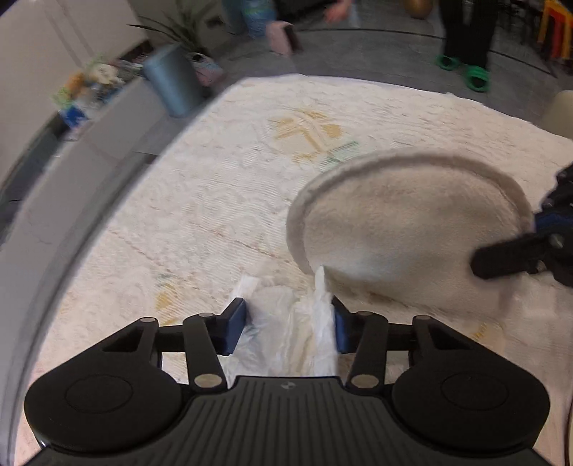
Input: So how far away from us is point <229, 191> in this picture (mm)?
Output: approx. 236 millimeters
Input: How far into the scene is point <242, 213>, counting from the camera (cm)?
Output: approx. 21.9 centimeters
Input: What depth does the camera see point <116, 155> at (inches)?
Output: approx. 47.7 inches
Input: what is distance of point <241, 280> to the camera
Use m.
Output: approx. 0.183 meters
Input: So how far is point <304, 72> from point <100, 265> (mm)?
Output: approx. 1385 millimeters
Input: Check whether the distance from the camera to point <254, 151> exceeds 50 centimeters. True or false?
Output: false
